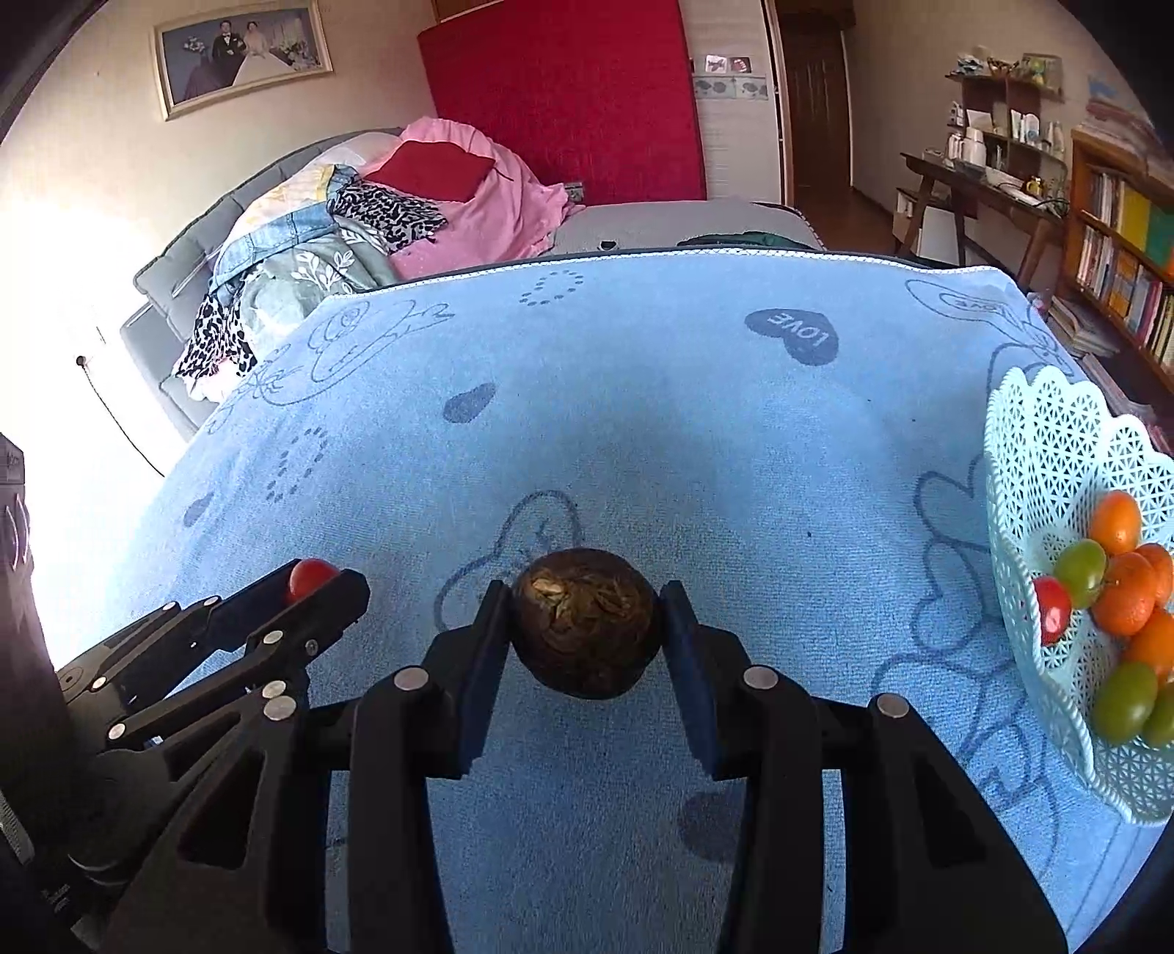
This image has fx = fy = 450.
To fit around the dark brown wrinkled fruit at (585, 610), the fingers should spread 35 millimetres.
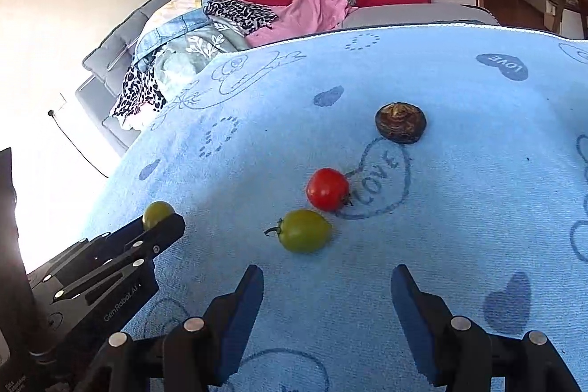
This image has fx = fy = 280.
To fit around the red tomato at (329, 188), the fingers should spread 29 millimetres.
